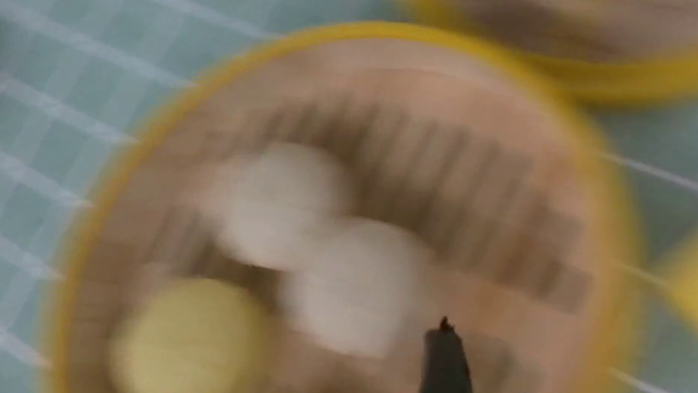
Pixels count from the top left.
Operator: Is point (x=307, y=352) at less than 5 inches from the camera? Write 1 for yes and 0 for no.
Robot: 0
Operator: What's the straight distance from point (x=43, y=68) over to point (x=480, y=370)?
Robot: around 13.2 inches
Operator: What distance is there between point (x=416, y=7) and point (x=515, y=262)?
Robot: around 5.1 inches
Operator: Please compute the straight-line distance between point (x=678, y=357) and point (x=131, y=233).
Robot: around 9.4 inches
Operator: Would you say point (x=515, y=262) or point (x=43, y=68) is farther from the camera?
Robot: point (x=43, y=68)
Operator: What's the range from the camera to point (x=416, y=7)?
Robot: around 12.3 inches
